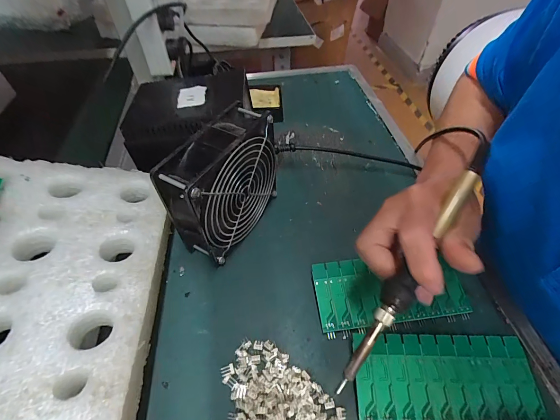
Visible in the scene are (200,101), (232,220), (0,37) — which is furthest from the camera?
(0,37)

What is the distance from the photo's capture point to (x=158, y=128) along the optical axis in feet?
1.066

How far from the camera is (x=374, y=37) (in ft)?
7.689

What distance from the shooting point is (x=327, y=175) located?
383mm

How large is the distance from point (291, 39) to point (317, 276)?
604 millimetres

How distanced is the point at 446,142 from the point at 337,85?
29.9cm

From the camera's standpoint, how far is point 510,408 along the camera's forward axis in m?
0.215

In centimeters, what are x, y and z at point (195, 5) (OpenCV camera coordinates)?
(-17.4, -42.1, 59.6)

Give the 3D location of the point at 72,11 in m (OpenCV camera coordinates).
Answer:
(-0.498, -0.478, 0.703)

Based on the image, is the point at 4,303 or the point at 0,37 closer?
the point at 4,303

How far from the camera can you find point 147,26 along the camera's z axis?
1.339 feet

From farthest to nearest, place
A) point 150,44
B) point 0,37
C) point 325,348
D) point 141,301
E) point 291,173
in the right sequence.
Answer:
point 0,37
point 150,44
point 291,173
point 325,348
point 141,301

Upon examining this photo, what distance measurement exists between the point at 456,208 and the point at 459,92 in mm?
212

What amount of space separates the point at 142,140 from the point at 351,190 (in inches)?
10.00

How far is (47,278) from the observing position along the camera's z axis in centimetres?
22.2

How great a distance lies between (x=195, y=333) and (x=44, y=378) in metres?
0.106

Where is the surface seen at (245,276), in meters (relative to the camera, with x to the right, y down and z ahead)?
(-0.035, 0.068, 0.295)

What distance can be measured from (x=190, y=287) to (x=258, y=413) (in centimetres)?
12.8

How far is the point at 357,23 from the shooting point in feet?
7.992

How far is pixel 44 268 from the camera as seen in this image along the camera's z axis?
22.7 cm

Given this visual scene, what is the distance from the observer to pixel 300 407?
8.51 inches

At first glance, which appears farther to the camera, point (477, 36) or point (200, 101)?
point (477, 36)

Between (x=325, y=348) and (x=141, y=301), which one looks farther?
(x=325, y=348)
